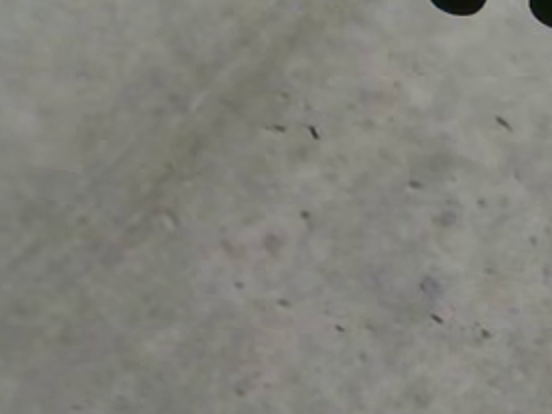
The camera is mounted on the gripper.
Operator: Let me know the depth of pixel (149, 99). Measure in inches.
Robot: Pixel (149, 99) sits about 21.9 inches away.
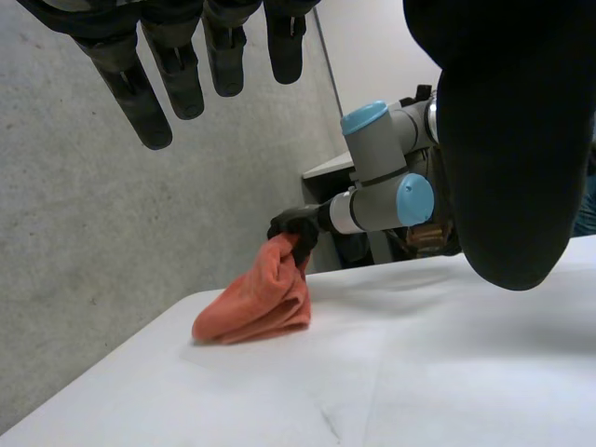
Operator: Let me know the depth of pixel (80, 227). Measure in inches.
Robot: Pixel (80, 227) sits about 27.7 inches away.
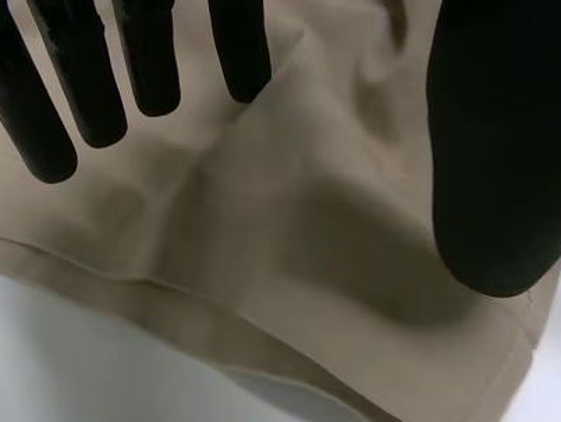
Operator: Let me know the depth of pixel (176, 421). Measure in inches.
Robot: Pixel (176, 421) sits about 10.3 inches away.
